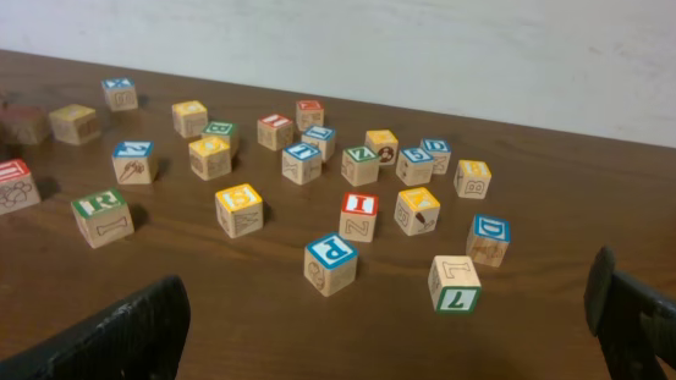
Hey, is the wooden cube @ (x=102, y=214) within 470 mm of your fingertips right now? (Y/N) Y
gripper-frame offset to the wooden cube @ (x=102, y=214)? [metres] left: 0.214 m, then down: 0.086 m, then forward: 0.181 m
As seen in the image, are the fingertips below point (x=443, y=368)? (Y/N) N
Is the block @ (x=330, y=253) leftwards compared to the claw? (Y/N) Y
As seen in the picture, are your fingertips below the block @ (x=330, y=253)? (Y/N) Y
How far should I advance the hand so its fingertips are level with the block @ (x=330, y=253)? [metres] roughly 0.168 m
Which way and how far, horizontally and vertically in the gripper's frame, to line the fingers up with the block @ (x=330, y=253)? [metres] left: 0.041 m, then down: 0.110 m
